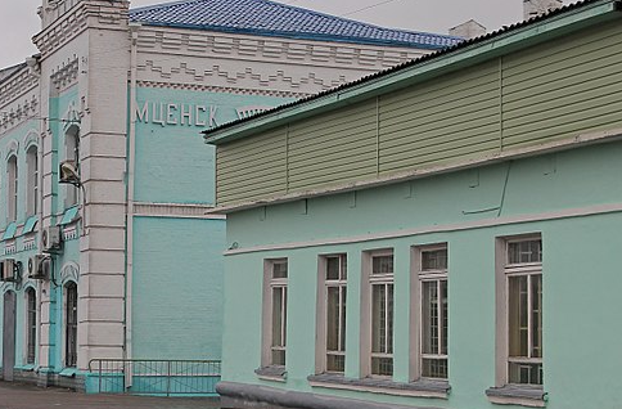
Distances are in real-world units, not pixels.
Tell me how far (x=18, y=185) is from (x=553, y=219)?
2451 cm

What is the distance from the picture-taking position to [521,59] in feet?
50.5

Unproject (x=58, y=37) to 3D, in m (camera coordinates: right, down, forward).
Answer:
(-6.58, -4.34, 31.33)

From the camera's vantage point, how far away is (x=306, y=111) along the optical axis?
20.1 meters

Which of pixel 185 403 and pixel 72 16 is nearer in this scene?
pixel 185 403

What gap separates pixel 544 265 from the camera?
48.1 feet

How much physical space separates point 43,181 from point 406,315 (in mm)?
18009

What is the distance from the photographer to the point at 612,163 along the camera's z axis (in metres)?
13.7

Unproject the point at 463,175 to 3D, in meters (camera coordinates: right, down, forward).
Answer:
(2.04, -0.38, 16.30)

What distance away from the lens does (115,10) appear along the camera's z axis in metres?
29.3

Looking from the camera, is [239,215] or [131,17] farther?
[131,17]

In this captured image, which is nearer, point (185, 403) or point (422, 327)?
point (422, 327)

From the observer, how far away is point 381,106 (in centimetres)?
1839

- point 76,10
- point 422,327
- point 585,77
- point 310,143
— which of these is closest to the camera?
point 585,77

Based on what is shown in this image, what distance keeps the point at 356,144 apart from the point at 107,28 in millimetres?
12156

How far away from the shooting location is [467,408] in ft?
52.0

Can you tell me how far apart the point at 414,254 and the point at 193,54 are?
46.4ft

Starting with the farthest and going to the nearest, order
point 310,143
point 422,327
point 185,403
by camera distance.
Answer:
point 185,403, point 310,143, point 422,327

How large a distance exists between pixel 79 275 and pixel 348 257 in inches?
492

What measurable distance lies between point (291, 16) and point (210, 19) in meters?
3.79

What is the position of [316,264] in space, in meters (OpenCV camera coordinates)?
(0.09, 0.98, 19.86)

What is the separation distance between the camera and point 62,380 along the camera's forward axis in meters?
30.7

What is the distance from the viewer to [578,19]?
1396cm
